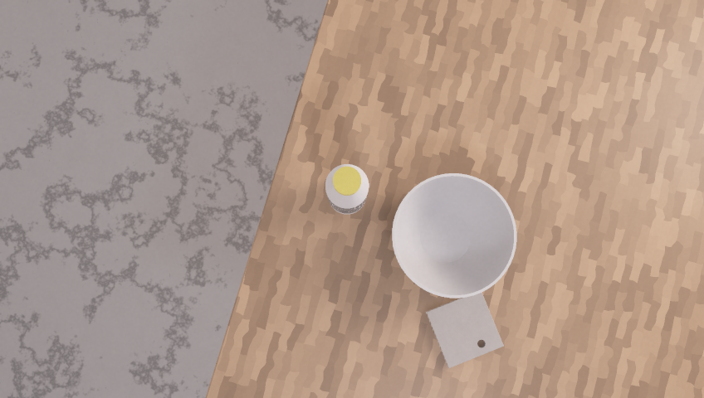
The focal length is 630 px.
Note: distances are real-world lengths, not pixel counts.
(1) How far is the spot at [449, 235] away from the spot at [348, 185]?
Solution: 20.2 centimetres
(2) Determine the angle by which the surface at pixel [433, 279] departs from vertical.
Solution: 35°
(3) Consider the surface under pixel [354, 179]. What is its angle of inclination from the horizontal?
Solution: 0°
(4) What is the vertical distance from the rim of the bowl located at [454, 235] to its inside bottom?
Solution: 6.9 centimetres
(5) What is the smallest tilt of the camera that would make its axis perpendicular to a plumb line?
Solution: 84°
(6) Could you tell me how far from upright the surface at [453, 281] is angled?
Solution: 35°
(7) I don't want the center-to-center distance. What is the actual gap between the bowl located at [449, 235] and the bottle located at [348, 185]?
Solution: 3.9 centimetres
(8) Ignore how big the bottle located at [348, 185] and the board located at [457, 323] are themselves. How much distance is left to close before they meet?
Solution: 15.4 centimetres
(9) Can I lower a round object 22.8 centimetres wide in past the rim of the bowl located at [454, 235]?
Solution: no
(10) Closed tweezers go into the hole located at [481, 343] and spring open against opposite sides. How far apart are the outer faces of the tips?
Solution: 1.0 centimetres
